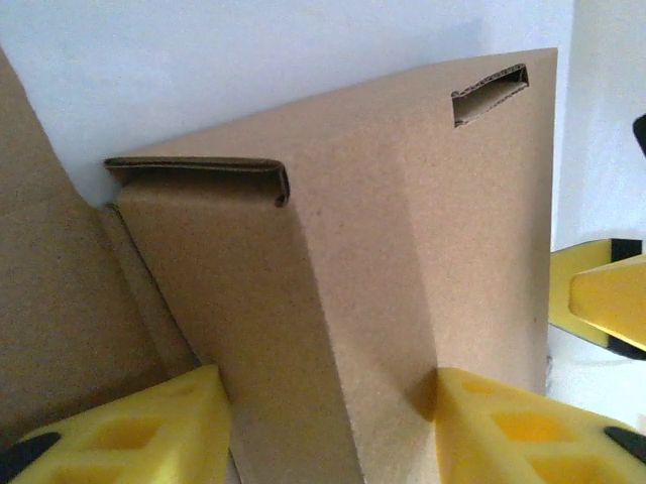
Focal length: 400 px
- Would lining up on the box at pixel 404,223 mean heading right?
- yes
